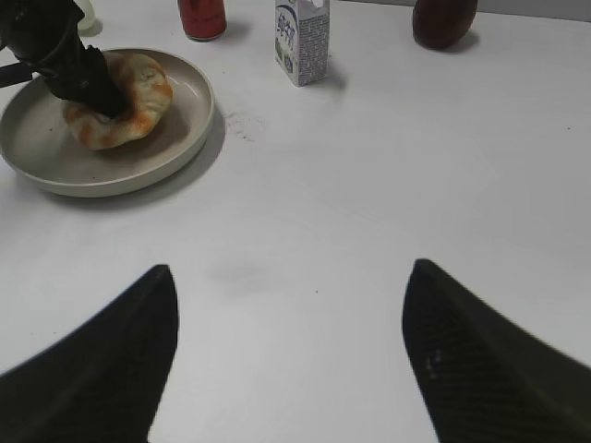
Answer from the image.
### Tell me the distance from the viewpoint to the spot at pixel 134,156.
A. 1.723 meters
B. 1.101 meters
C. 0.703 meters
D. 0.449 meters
D

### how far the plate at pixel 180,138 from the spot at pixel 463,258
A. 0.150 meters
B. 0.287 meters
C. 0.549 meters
B

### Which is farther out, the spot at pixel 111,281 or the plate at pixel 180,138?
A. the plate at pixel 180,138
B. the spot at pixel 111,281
A

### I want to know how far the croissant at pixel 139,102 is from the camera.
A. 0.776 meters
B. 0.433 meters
B

